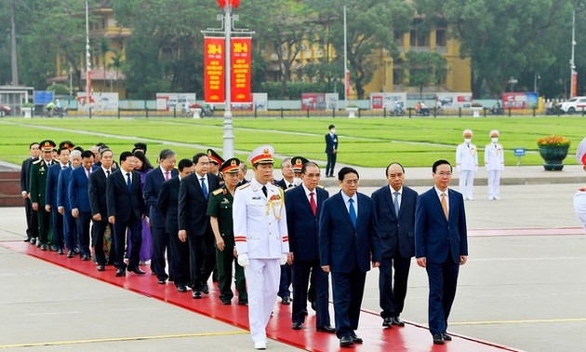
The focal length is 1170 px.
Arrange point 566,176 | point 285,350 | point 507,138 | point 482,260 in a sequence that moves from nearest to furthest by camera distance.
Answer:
point 285,350, point 482,260, point 566,176, point 507,138

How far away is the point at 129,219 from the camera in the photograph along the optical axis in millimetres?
15664

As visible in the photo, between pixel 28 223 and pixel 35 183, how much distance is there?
3.59ft

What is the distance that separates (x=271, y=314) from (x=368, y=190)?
64.9 ft

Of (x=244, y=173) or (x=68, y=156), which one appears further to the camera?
(x=68, y=156)

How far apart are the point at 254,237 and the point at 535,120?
233 ft

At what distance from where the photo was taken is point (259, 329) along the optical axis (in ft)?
34.9

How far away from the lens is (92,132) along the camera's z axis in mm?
59531

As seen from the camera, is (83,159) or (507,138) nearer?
(83,159)

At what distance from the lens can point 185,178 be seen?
13828 mm

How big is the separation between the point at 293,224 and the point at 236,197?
856 millimetres

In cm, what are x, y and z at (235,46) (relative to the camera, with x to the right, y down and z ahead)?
(-171, -388, 3484)

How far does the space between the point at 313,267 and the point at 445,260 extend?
145 centimetres

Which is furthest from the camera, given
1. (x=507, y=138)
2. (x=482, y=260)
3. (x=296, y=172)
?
(x=507, y=138)

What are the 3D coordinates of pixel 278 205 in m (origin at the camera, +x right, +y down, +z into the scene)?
(-0.14, 0.28, 11.01)

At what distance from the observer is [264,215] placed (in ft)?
35.8

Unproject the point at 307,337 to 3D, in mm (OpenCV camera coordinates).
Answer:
(138, 1541, 11125)

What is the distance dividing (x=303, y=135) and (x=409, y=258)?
46163mm

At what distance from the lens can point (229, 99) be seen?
1319 inches

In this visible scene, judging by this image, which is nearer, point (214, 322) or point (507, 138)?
point (214, 322)

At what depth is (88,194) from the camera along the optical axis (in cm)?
1653

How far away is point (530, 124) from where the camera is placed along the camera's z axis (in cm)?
7325

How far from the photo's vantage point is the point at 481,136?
5781 cm
